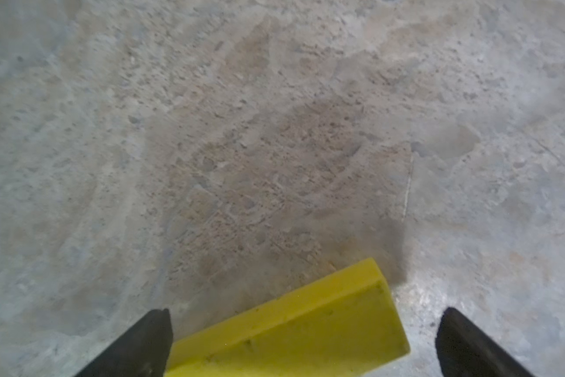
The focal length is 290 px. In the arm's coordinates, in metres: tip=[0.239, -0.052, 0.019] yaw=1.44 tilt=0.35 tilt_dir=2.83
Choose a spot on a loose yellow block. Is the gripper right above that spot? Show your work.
Loose yellow block: pixel (285, 344)
Going straight down, the gripper lands at: (303, 317)
Offset right in the image ≈ -0.005 m
Offset up in the image ≈ -0.005 m
Image right, in the arm's axes = (cos(yaw), sin(yaw)) = (cos(1.44), sin(1.44)) = (0.130, 0.991)
Image up, in the arm's axes = (-sin(yaw), cos(yaw)) = (-0.991, 0.130)
Move = offset right × image right + offset up × image up = -0.005 × (0.130, 0.991) + (-0.005) × (-0.991, 0.130) = (0.004, -0.006) m
Target = tip + move = (0.239, -0.052) + (0.004, -0.006) = (0.243, -0.058) m
Length of the move = √(0.004² + (-0.006)²) = 0.007 m
Lined up (within 0.02 m)? 0.007 < 0.02, so yes
